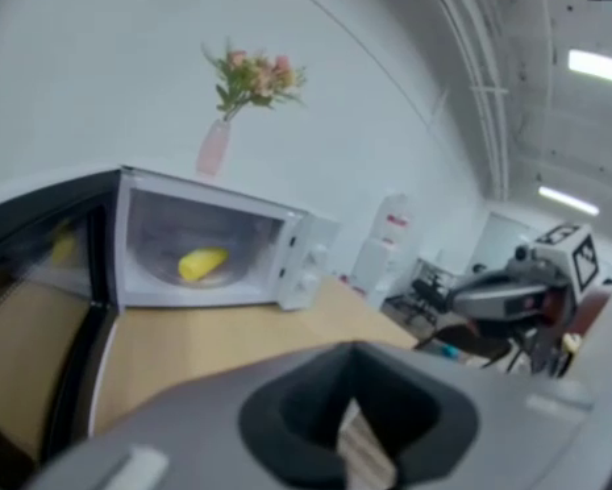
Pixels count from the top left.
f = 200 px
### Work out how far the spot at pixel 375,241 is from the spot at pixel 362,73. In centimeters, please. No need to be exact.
~134 cm

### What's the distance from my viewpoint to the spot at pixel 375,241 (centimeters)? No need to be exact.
I'd estimate 167 cm.

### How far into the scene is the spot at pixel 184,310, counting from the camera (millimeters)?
Approximately 374 mm.

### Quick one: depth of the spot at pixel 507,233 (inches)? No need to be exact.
I'd estimate 125 in.

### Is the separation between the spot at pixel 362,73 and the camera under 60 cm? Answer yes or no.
no

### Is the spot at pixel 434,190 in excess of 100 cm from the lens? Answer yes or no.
yes

